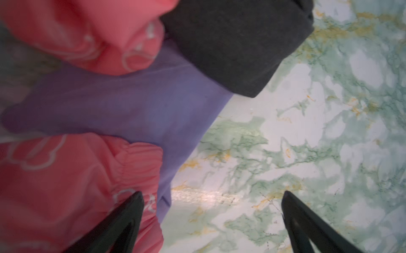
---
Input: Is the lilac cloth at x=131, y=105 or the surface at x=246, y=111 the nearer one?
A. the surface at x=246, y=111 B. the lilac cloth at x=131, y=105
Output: B.
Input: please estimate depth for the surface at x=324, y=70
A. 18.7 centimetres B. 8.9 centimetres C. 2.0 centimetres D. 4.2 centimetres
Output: A.
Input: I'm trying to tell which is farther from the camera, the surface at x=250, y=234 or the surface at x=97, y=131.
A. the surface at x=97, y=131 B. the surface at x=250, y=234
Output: B.
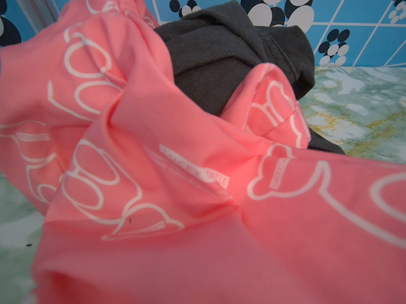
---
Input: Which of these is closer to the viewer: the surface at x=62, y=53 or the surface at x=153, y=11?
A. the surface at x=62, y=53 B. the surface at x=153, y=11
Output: A.
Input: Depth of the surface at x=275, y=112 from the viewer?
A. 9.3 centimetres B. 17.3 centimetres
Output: A.
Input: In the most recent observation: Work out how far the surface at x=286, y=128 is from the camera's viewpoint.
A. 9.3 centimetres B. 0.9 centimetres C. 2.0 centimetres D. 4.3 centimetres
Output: A.
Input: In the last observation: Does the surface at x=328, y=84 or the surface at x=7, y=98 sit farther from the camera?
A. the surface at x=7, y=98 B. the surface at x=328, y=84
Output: B.
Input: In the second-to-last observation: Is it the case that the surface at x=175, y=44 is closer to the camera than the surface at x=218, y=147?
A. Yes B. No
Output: A.
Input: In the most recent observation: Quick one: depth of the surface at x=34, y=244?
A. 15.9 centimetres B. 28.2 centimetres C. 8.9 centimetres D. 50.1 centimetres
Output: A.
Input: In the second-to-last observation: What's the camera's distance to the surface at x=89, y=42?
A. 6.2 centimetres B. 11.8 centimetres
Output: A.
